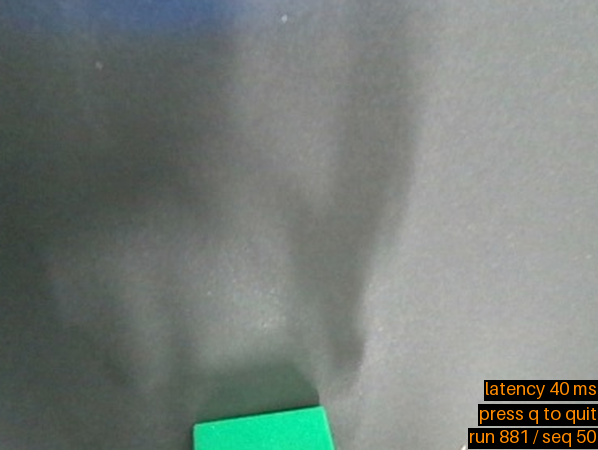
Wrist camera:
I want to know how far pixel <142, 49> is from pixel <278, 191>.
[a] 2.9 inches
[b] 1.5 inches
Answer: b
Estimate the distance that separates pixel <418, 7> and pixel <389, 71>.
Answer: 0.5 inches
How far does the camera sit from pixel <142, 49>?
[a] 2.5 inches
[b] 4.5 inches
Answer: b
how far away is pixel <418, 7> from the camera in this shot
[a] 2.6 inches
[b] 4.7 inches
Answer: b
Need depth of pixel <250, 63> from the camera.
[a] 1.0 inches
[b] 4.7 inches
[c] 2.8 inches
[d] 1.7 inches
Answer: b
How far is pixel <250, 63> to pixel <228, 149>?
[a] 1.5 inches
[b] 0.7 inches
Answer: b
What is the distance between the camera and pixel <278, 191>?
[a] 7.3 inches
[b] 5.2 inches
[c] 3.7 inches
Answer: b
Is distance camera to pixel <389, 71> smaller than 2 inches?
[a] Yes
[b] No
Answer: b
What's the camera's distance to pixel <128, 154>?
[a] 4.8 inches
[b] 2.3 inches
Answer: a
